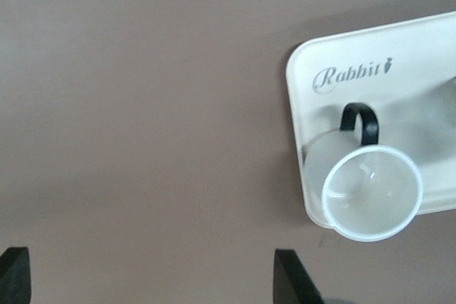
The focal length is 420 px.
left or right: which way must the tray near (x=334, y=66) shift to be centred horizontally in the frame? Left.
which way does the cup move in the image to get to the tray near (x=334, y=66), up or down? Up.
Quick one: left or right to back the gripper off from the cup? Left.
